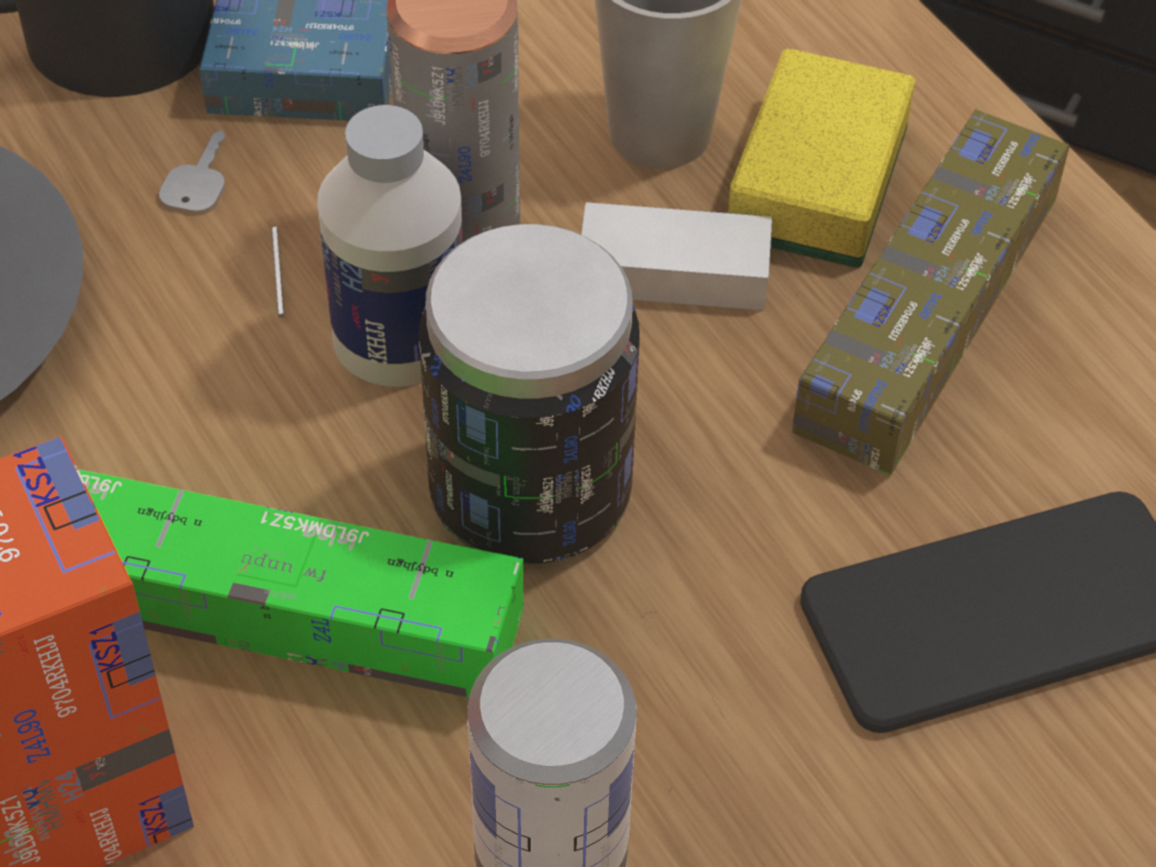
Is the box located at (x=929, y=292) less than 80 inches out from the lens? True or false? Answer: True.
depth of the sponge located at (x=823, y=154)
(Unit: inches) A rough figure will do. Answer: 39 inches or so.
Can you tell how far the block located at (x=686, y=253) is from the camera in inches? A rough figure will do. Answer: The block located at (x=686, y=253) sits about 38 inches away.
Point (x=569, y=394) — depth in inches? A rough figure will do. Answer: It's about 32 inches away.
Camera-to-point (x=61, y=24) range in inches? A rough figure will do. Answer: Point (x=61, y=24) sits about 41 inches away.
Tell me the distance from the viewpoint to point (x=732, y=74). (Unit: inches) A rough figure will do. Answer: It's roughly 42 inches from the lens.
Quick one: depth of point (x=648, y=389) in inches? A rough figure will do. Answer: 38 inches, roughly.
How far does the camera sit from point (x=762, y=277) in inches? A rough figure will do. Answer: It's roughly 38 inches from the lens.
